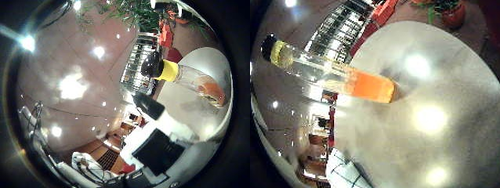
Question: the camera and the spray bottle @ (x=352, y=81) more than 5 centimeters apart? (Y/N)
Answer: Y

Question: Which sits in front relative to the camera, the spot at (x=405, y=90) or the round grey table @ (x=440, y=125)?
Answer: round grey table @ (x=440, y=125)

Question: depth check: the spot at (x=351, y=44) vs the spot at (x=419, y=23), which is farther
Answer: spot at (x=351, y=44)

